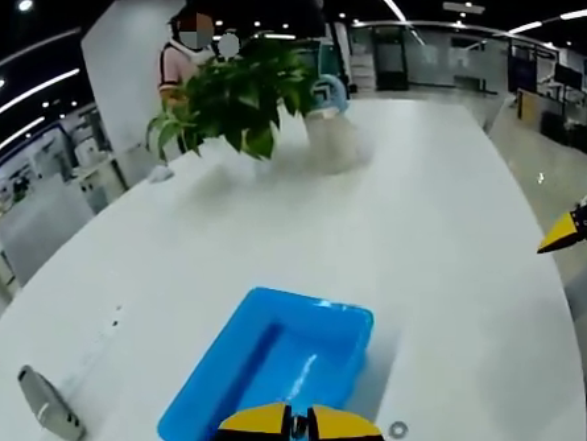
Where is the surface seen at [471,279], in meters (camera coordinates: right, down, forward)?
(0.214, 0.062, 0.280)

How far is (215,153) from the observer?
954 millimetres

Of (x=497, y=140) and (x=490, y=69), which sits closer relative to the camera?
(x=497, y=140)

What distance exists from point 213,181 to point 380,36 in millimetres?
6159

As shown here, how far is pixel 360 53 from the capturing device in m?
5.219

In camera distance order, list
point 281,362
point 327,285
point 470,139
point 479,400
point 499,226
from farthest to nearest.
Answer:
1. point 470,139
2. point 499,226
3. point 327,285
4. point 281,362
5. point 479,400

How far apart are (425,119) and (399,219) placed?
74.6 centimetres

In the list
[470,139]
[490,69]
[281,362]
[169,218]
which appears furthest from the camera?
[490,69]

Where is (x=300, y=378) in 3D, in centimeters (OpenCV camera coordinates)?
(0.6, 14.2, 22.4)

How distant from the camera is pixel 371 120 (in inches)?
38.19

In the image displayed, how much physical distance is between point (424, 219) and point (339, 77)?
1573mm

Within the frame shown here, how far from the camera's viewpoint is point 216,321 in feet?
0.999

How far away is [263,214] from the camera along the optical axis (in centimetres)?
49.8

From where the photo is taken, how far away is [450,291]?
273 millimetres

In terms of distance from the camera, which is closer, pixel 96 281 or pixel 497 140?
pixel 96 281

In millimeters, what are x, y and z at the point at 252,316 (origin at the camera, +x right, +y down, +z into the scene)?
(-40, 91, 255)

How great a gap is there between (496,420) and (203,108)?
649mm

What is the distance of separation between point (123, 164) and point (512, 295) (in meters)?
3.512

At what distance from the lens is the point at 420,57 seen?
16.172 feet

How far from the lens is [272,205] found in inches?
20.52

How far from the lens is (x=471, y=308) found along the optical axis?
9.67 inches

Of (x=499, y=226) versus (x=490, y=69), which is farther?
(x=490, y=69)

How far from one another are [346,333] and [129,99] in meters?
3.322
